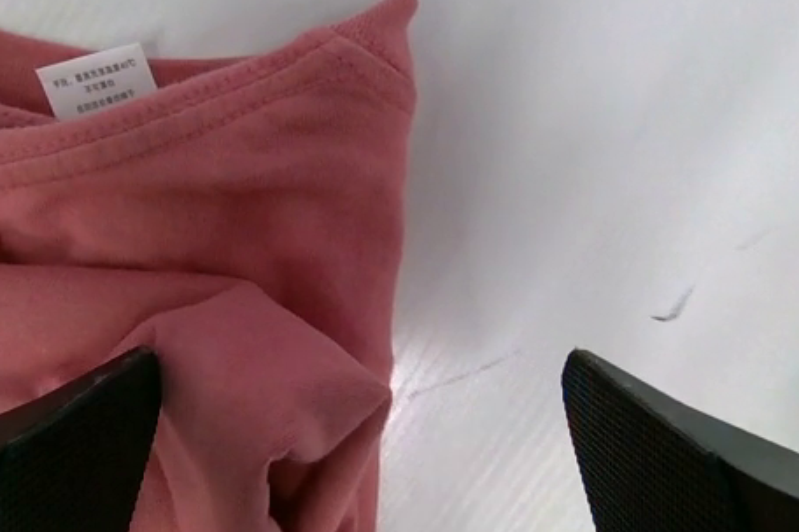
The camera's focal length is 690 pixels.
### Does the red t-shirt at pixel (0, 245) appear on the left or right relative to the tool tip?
left

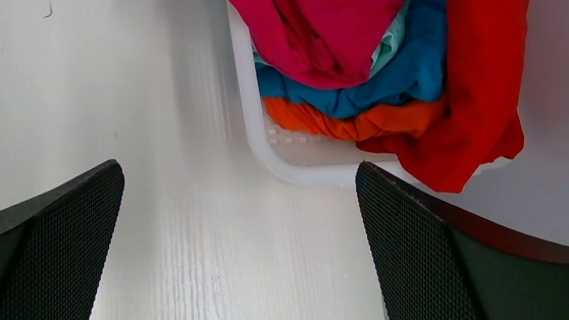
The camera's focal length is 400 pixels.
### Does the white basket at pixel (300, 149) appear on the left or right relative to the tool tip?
right

